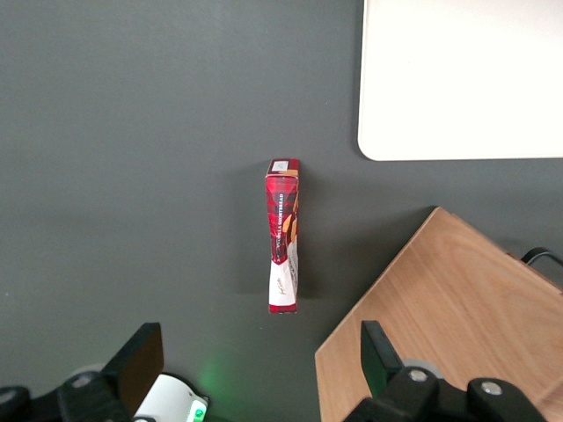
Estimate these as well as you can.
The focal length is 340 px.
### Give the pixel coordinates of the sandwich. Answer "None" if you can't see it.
None

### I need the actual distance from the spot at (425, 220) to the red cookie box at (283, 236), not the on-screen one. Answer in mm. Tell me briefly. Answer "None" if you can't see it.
Estimated: 252 mm.

